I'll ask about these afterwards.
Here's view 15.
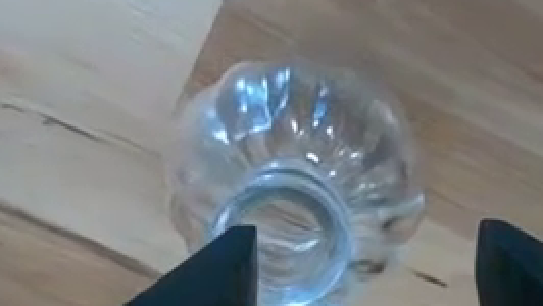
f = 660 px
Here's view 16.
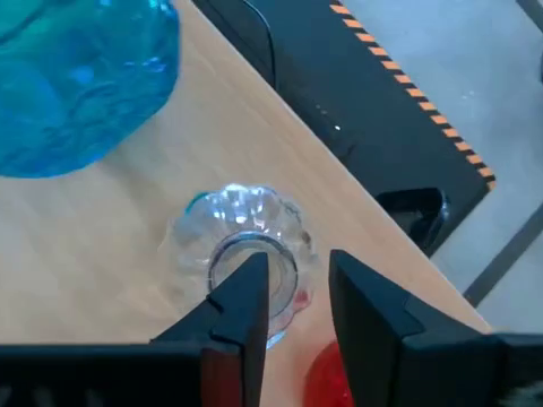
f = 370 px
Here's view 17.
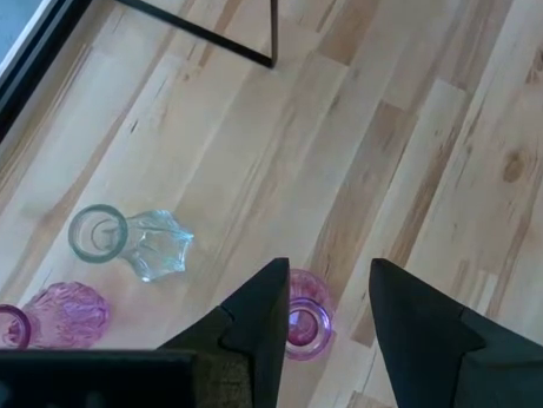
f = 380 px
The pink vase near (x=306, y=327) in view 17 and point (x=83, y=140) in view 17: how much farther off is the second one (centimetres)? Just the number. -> 17.6
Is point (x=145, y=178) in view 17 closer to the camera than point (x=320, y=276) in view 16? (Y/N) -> N
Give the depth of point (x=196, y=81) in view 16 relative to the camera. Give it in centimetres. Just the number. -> 18.5
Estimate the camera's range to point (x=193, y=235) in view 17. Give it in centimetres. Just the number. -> 36.9
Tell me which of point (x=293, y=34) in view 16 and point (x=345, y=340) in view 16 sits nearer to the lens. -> point (x=345, y=340) in view 16
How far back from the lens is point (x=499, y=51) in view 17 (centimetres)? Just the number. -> 39.3
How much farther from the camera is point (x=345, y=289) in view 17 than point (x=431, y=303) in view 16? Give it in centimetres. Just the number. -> 15.3
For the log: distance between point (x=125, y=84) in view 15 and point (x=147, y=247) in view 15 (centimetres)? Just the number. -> 5.3
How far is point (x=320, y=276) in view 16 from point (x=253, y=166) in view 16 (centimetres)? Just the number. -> 6.7
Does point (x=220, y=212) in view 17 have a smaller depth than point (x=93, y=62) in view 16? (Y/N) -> N
